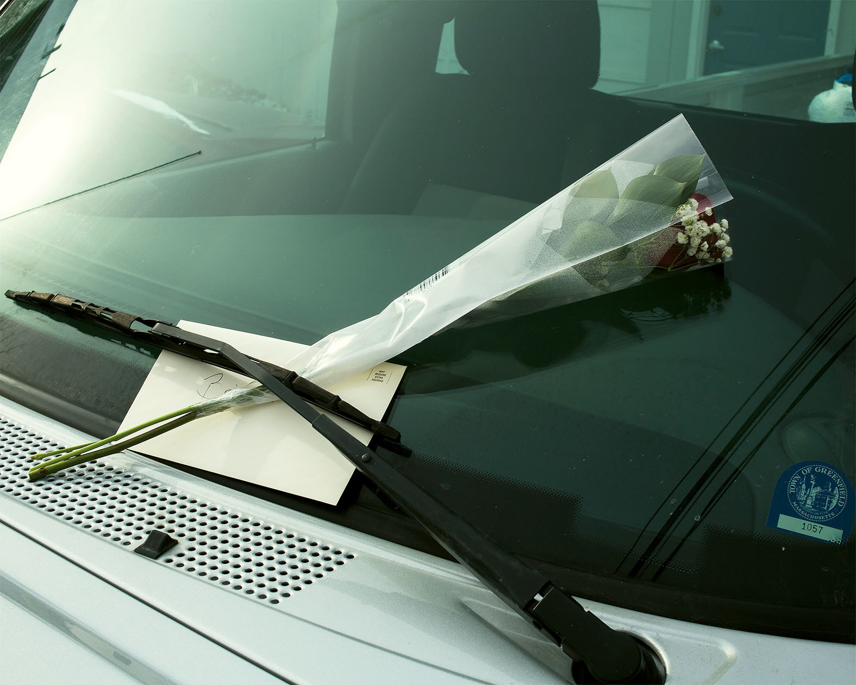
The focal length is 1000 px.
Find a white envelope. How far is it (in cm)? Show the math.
Pixel: (255, 427)
Edge pixels: (135, 400), (370, 437)
Size in the image = √((370 − 135)² + (437 − 400)²) = 238 px
Physical size ≈ 17.4 cm
Distance = focal length × physical size ÷ size in the image = 1000 × 17.4 ÷ 238 = 73.1 cm
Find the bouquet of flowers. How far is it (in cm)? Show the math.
Pixel: (518, 269)
Edge pixels: (30, 475), (718, 177)
Size in the image = √((718 − 30)² + (475 − 177)²) = 750 px
Physical size ≈ 54.9 cm
Distance = focal length × physical size ÷ size in the image = 1000 × 54.9 ÷ 750 = 73.2 cm
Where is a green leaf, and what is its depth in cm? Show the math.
Pixel: (654, 193)
Edge pixels: (618, 200), (695, 185)
Size in the image = √((695 − 618)² + (200 − 185)²) = 78 px
Physical size ≈ 5.7 cm
Distance = focal length × physical size ÷ size in the image = 1000 × 5.7 ÷ 78 = 73.1 cm
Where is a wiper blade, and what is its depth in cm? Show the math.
Pixel: (198, 352)
Edge pixels: (10, 290), (400, 434)
Size in the image = √((400 − 10)² + (434 − 290)²) = 416 px
Physical size ≈ 31.9 cm
Distance = focal length × physical size ÷ size in the image = 1000 × 31.9 ÷ 416 = 76.7 cm
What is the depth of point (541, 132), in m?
0.82
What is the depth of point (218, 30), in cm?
96.3
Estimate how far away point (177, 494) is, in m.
0.71
